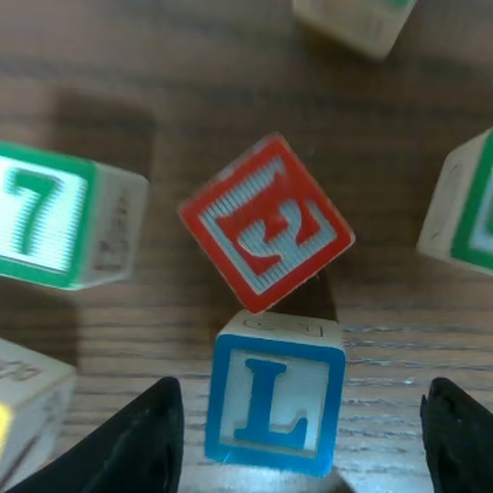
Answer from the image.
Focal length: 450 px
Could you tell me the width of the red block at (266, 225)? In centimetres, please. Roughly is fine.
about 3 cm

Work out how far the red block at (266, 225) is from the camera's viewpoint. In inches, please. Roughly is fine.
about 4 in

